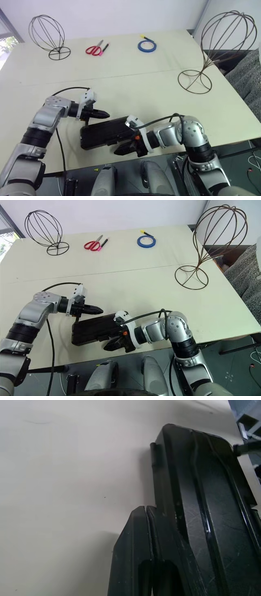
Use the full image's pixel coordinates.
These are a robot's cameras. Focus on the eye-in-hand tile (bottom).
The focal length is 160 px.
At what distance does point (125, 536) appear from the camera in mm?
66

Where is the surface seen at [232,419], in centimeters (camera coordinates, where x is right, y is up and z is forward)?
(16.4, 12.8, 25.9)

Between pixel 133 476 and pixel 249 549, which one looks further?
pixel 133 476

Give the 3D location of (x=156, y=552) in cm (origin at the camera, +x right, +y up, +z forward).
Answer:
(0.9, -2.0, 6.0)

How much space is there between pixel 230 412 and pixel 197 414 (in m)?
0.081

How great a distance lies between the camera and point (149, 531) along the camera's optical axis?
0.223 ft

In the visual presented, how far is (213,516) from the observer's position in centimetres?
11.1

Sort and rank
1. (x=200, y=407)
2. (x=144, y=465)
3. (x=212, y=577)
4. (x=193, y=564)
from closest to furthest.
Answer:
(x=193, y=564) < (x=212, y=577) < (x=144, y=465) < (x=200, y=407)

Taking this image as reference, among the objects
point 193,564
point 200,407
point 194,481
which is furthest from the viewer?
point 200,407

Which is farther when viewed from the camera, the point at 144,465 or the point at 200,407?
the point at 200,407

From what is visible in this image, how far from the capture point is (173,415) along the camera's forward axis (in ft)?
0.706

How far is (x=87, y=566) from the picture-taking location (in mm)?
100

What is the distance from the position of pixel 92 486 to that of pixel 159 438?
0.076 meters

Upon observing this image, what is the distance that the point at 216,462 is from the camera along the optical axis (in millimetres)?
141

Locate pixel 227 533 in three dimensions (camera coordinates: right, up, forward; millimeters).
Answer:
(65, -24, 108)

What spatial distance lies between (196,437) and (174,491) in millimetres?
74

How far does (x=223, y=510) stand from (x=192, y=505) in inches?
1.09

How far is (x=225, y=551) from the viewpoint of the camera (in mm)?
101

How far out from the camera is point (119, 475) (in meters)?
0.143

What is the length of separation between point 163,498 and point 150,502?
22 millimetres

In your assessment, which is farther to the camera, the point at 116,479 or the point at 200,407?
the point at 200,407

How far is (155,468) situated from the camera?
0.142 metres

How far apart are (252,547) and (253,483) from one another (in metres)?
0.123
